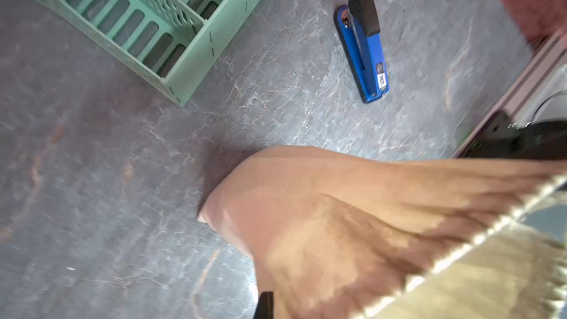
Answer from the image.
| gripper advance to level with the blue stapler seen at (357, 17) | 13.7 inches |
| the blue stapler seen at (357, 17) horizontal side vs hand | right |
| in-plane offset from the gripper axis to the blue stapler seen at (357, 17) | right: 4.9 inches, then up: 5.2 inches |
